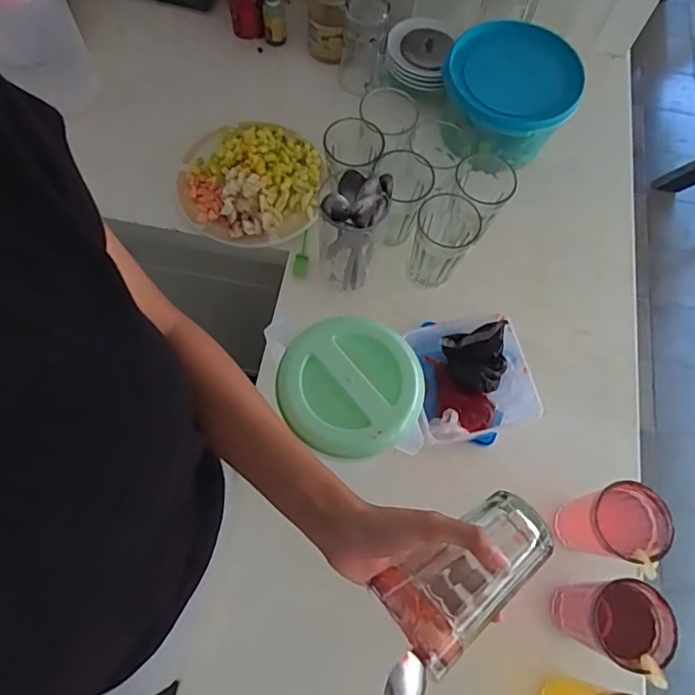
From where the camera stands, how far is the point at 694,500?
60.16 inches

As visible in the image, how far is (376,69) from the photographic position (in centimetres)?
83.3

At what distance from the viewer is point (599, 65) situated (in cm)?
96.0

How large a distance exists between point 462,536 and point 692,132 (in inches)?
94.45

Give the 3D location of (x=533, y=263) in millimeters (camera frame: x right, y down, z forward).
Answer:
(322, -145, 906)

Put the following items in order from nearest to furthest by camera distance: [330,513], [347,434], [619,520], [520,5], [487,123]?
[330,513] → [347,434] → [619,520] → [487,123] → [520,5]

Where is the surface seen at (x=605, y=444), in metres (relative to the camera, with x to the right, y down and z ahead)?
(0.335, 0.125, 0.680)

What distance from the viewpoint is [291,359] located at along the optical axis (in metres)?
0.456

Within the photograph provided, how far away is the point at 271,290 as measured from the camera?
0.910 metres

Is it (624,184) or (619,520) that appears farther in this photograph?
(624,184)

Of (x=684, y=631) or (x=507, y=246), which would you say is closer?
(x=507, y=246)

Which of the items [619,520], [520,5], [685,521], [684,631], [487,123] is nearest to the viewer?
[619,520]

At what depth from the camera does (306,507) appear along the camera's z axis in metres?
0.391

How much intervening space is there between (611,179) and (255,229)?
55.6 centimetres

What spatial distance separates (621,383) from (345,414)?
1.455 feet

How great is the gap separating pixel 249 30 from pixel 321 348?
26.76 inches

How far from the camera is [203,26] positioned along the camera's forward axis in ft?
2.919

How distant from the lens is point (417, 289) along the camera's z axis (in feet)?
2.422

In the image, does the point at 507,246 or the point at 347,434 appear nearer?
the point at 347,434

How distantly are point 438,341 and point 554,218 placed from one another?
15.53 inches

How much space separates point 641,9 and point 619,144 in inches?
10.77

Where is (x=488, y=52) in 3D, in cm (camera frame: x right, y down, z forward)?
(20.7, -43.2, 76.9)

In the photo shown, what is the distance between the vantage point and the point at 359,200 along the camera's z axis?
613mm
